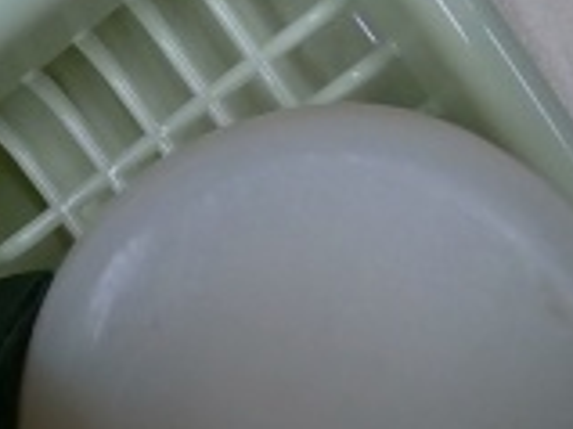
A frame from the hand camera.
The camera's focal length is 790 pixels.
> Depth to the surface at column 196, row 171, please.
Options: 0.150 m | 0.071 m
0.071 m
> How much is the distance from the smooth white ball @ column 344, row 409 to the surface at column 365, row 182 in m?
0.020 m
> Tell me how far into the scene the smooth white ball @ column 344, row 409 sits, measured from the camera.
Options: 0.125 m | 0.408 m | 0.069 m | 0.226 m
0.069 m
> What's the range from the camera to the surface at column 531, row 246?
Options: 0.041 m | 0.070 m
0.070 m
